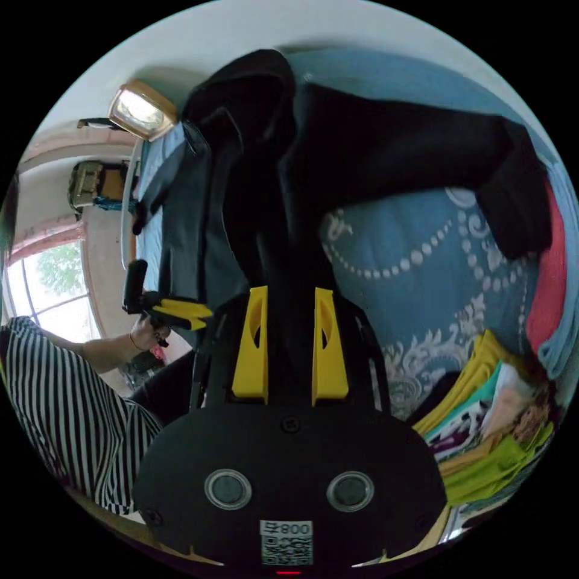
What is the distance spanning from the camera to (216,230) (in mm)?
281
